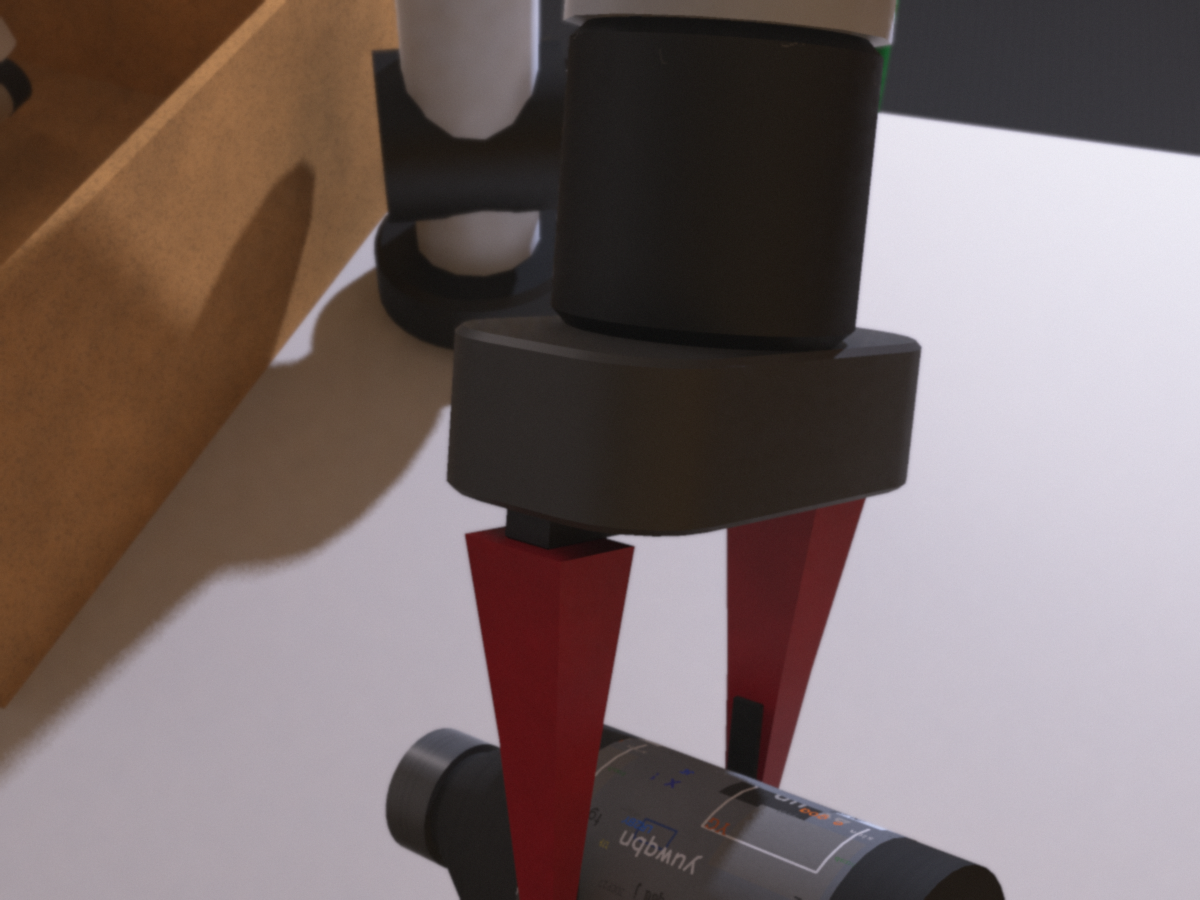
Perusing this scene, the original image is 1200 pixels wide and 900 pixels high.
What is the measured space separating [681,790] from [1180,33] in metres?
2.334

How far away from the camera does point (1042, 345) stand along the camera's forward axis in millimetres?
808

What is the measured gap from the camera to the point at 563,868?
0.300m

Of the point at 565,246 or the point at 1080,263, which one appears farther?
the point at 1080,263

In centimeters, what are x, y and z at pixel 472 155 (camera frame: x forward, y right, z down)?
(72.4, -5.8, -13.5)

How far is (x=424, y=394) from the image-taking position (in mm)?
779

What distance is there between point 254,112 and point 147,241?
3.52 inches

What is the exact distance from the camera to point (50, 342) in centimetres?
61.0

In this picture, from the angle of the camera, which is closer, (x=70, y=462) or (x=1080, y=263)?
(x=70, y=462)

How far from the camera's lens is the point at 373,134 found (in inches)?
32.65

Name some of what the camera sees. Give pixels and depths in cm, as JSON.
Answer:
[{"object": "bottle", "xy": [665, 832], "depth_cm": 30.7}]

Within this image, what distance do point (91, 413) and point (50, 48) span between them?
0.389 meters

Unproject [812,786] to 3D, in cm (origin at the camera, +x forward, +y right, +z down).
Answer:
(63.3, 8.5, 13.5)

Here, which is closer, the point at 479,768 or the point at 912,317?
the point at 479,768

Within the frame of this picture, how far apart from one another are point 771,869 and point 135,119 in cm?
75.0

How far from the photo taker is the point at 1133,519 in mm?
730

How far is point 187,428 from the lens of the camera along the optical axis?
2.397ft

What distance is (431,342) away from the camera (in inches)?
31.32
